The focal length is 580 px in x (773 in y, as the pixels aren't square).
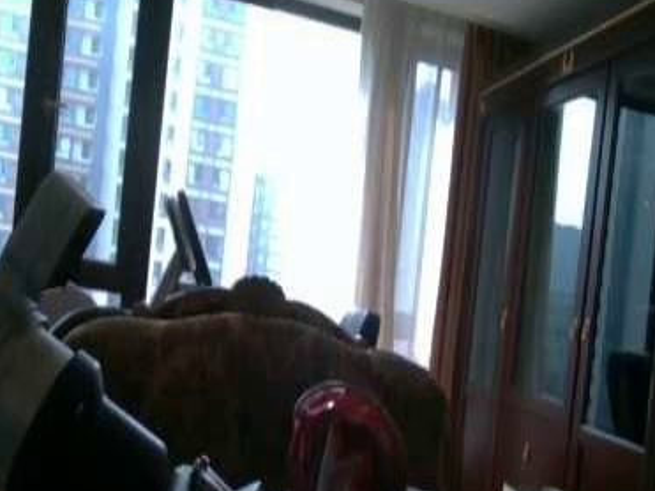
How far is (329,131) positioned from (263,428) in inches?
80.48

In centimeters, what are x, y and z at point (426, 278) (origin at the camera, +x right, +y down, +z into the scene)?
(52.9, 13.6, 311.6)

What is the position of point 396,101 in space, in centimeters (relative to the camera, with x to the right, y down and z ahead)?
(35.7, -55.9, 309.4)

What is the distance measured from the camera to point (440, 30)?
3149 millimetres

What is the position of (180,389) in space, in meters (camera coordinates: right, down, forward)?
(-0.298, 0.218, 1.133)

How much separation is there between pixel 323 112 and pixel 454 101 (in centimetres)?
70.7

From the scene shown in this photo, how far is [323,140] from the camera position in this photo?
3094 millimetres

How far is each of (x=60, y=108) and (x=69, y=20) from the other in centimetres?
32.2

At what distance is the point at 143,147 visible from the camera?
9.435 feet

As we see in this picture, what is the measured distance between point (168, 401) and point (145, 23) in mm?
2121

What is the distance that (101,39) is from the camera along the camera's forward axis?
9.372ft

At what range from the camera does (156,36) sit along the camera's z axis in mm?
2877

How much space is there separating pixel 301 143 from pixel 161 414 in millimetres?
2072

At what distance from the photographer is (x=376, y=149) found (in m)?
3.07

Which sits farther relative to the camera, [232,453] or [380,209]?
[380,209]

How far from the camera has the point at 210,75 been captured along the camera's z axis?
117.02 inches

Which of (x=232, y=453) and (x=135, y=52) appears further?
(x=135, y=52)

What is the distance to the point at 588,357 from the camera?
2.02 metres

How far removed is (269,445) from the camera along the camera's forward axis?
119.5cm

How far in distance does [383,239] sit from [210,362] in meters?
1.98
